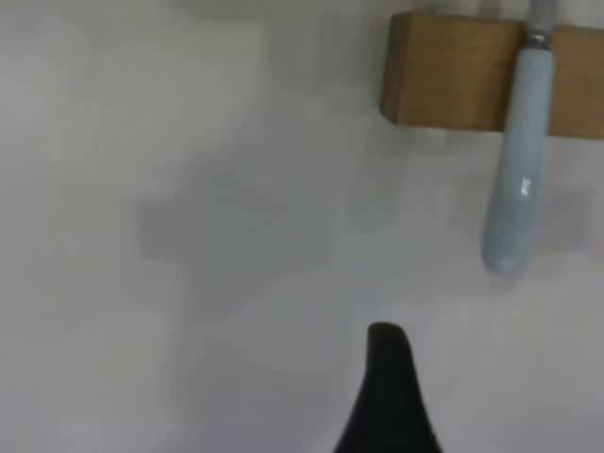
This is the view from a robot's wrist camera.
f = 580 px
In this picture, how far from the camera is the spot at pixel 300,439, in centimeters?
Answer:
Around 24 centimeters
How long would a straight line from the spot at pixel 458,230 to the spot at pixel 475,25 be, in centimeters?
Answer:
Around 8 centimeters
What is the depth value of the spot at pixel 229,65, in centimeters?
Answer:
Around 19 centimeters
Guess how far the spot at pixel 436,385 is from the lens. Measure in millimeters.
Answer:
Around 234 millimeters
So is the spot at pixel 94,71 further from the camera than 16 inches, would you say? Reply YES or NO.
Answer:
NO
